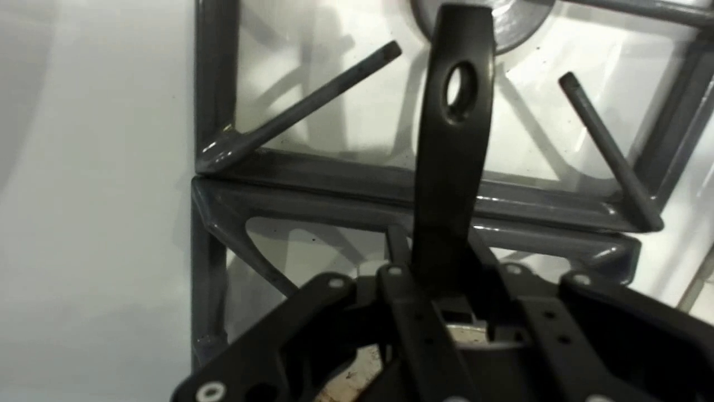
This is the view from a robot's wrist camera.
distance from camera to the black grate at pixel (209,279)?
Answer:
Relative to the camera, the black grate at pixel (209,279) sits at a depth of 24.7 centimeters.
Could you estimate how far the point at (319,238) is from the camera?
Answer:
The camera is separated from the point at (319,238) by 26.6 centimeters.
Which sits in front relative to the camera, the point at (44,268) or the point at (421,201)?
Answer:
Comparing how far the point at (44,268) and the point at (421,201) are from the camera, the nearer is the point at (421,201).
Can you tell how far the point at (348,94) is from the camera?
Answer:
The point at (348,94) sits 23.2 centimeters from the camera.
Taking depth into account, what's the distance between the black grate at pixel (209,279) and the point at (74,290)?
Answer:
The Euclidean distance from the black grate at pixel (209,279) to the point at (74,290) measures 8.7 centimeters.
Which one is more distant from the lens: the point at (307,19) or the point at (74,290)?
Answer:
When the point at (307,19) and the point at (74,290) are compared by camera distance, the farther is the point at (74,290).
